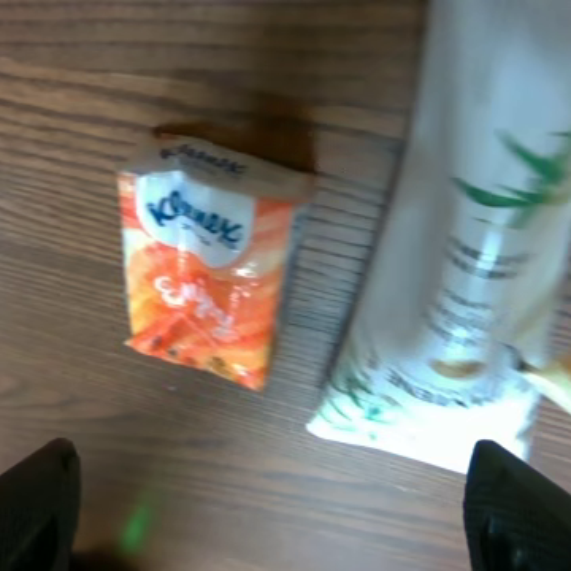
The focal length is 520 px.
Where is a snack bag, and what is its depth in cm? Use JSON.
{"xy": [211, 200], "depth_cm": 13.8}
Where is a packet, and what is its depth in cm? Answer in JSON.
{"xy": [528, 119], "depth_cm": 8.9}
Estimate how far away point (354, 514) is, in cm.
25.2
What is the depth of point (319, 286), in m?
0.177
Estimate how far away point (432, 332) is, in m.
0.126
